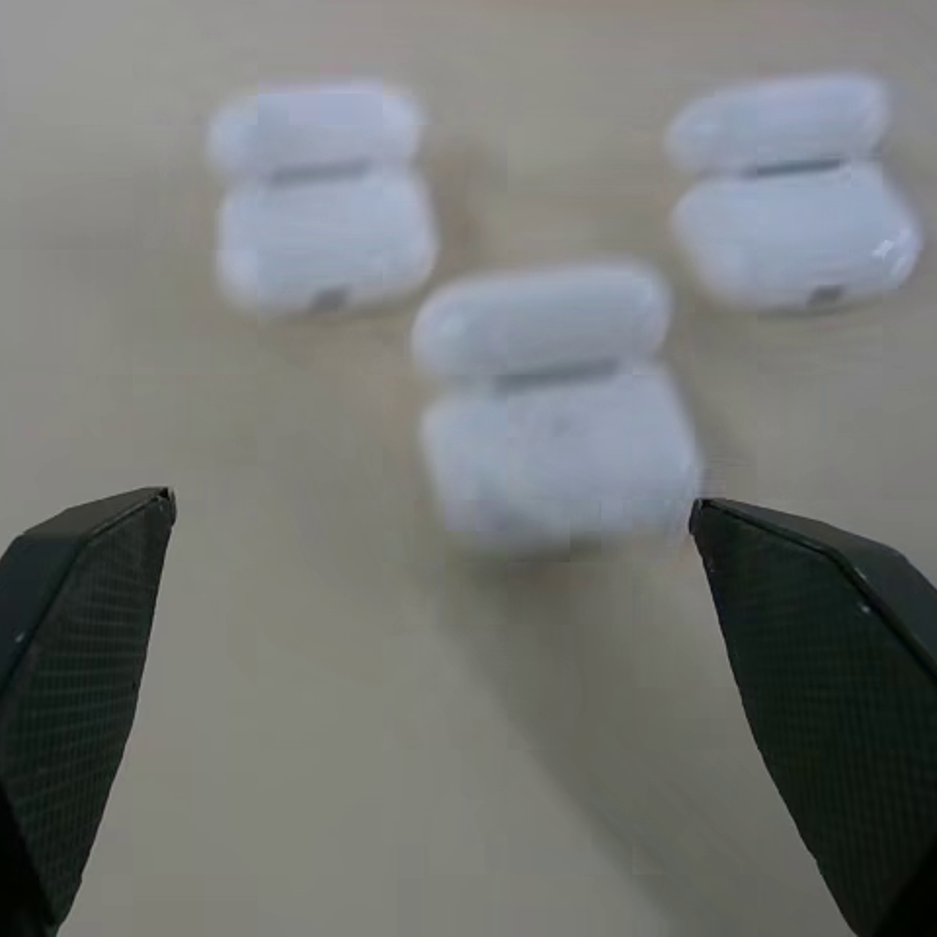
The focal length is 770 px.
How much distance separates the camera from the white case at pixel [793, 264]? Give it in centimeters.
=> 16.1 cm
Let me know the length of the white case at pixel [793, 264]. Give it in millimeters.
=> 50 mm
